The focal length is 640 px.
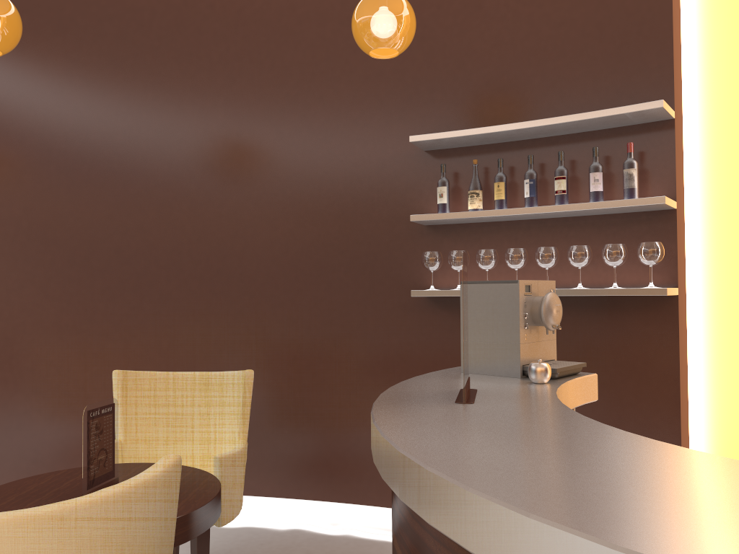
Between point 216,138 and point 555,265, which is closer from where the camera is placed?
point 555,265

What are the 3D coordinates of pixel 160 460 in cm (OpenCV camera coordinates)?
(-49, 43, 150)

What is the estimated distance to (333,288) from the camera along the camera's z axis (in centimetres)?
400

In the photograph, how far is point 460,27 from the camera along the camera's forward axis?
12.3 ft

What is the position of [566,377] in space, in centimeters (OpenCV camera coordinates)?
(68, 35, 222)

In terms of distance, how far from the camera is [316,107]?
160 inches

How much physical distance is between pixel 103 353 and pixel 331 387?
1.57 m

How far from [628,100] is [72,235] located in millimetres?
3536

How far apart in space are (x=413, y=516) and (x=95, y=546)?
656 mm

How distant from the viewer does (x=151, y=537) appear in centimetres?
143

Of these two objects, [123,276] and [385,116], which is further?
[123,276]

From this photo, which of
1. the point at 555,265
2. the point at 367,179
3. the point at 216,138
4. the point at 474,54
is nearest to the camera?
the point at 555,265

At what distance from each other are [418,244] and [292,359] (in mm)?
1091

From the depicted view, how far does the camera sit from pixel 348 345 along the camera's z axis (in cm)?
396

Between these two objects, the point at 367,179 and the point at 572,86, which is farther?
the point at 367,179

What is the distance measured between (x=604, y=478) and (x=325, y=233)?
10.2 ft

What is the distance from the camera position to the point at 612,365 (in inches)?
130

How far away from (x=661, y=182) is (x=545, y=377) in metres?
1.62

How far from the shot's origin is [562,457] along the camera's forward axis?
45.6 inches

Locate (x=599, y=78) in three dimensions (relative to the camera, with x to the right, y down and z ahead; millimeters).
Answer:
(1205, -1038, 3355)

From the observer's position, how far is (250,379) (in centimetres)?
321

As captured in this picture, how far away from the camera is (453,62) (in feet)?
12.3

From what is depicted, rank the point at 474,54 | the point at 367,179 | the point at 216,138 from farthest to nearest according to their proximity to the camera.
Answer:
the point at 216,138 > the point at 367,179 > the point at 474,54
